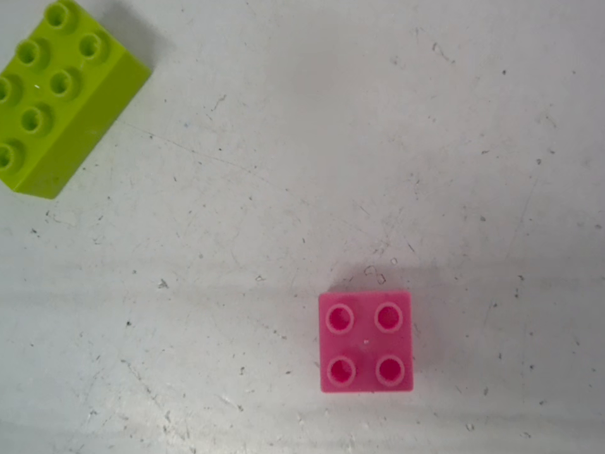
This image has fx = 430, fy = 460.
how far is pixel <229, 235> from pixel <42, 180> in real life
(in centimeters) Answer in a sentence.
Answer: From pixel <42, 180> to pixel <229, 235> it is 7.2 centimetres.
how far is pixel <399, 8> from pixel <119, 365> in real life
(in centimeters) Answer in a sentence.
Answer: From pixel <119, 365> to pixel <399, 8> it is 17.3 centimetres.
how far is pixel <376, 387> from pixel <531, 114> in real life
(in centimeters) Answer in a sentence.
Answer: From pixel <531, 114> to pixel <376, 387> it is 11.2 centimetres.
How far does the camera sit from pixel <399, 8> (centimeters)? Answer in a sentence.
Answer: The range from the camera to pixel <399, 8> is 16.9 centimetres.
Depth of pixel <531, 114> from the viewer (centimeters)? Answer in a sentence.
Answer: The camera's distance to pixel <531, 114> comes out to 15.5 centimetres.
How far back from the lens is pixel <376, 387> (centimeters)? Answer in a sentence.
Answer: Judging by eye, pixel <376, 387> is 14.0 centimetres from the camera.
